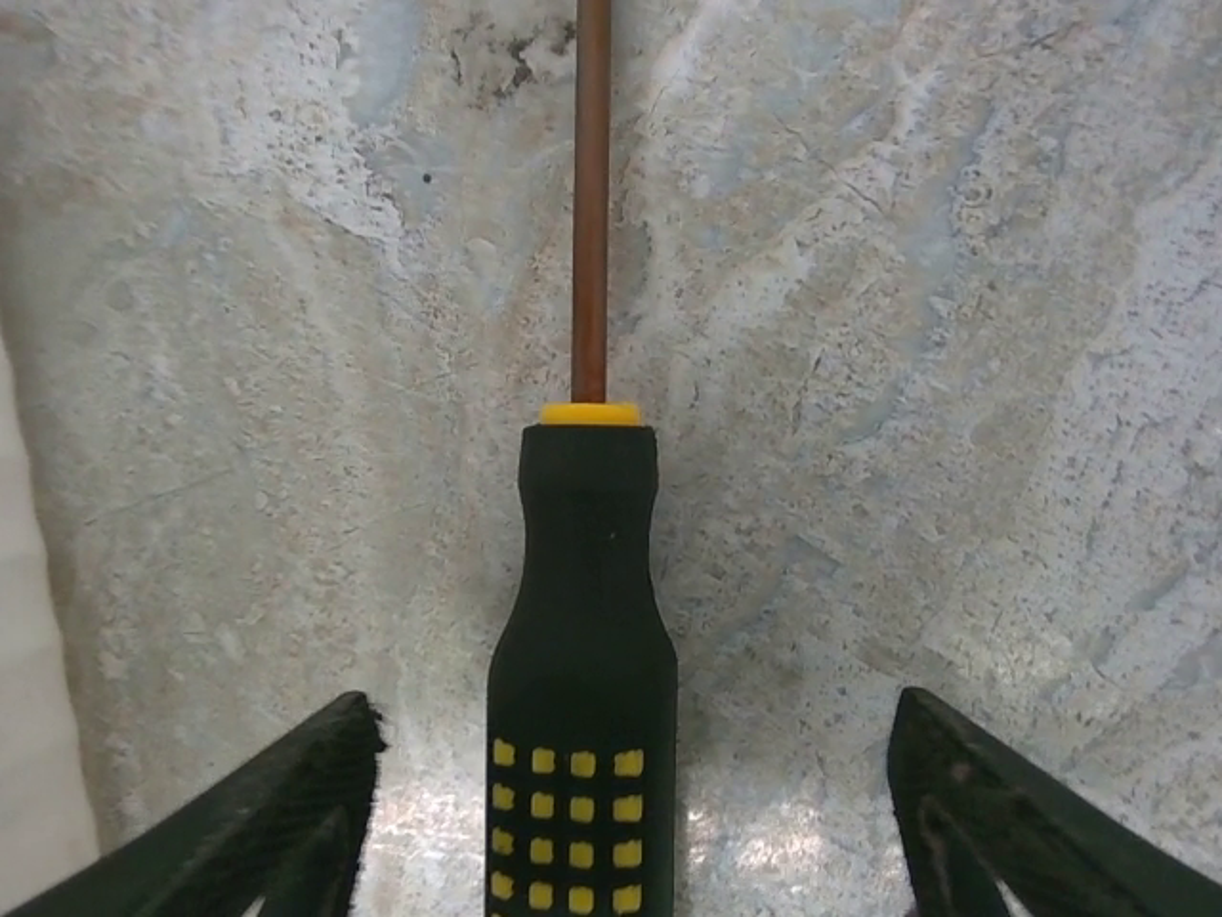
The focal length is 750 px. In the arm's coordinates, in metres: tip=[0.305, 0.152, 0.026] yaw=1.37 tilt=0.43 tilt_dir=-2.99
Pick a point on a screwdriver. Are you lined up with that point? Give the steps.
Screwdriver: pixel (583, 650)
Where the gripper would land: (634, 732)
Error right in the image: about -0.006 m
Error up in the image: about 0.011 m
Image right, in the arm's axes = (cos(yaw), sin(yaw)) = (cos(1.37), sin(1.37)) = (0.199, 0.980)
Image up, in the arm's axes = (-sin(yaw), cos(yaw)) = (-0.980, 0.199)
Move = error right * image right + error up * image up = -0.006 * (0.199, 0.980) + 0.011 * (-0.980, 0.199) = (-0.012, -0.004) m
New position = tip + move = (0.305, 0.152) + (-0.012, -0.004) = (0.293, 0.148) m
Distance to move = sqrt((-0.012)^2 + (-0.004)^2) = 0.013 m
Lined up (within 0.02 m)? 0.013 < 0.02, so yes
